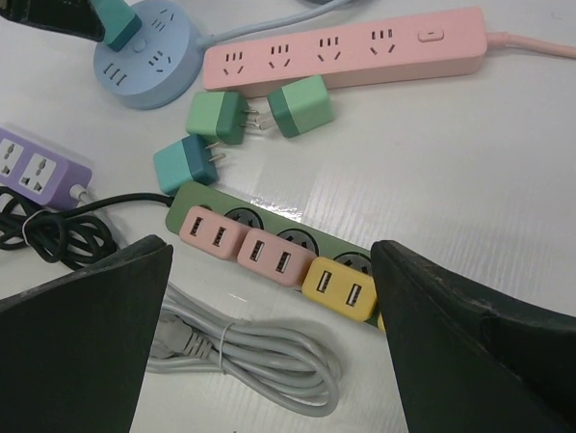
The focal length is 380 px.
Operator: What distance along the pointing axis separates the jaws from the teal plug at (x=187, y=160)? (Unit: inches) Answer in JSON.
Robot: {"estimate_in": 5.8}
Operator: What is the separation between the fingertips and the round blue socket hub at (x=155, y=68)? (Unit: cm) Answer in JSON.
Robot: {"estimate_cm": 26.7}
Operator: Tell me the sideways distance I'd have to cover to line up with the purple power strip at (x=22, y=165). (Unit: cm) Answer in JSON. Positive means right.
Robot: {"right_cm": -24.5}
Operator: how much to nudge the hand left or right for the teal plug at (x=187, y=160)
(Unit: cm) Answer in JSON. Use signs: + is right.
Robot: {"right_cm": -7.2}
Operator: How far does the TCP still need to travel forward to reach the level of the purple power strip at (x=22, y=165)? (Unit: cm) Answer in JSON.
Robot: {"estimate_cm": 17.7}
